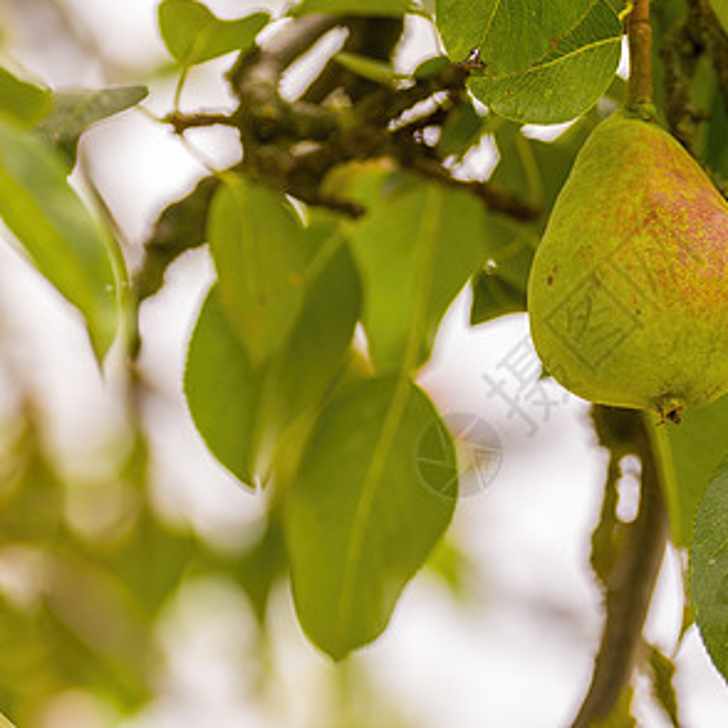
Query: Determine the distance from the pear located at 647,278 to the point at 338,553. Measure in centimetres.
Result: 25.4 centimeters
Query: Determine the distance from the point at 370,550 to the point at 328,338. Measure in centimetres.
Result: 9.5 centimeters
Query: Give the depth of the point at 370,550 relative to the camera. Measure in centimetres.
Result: 68.5 centimeters
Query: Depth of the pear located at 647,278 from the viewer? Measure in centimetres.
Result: 46.9 centimeters
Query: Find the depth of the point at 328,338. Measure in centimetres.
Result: 74.1 centimeters
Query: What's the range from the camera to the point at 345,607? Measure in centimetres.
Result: 67.6 centimeters
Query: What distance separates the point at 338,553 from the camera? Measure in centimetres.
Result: 68.8 centimeters
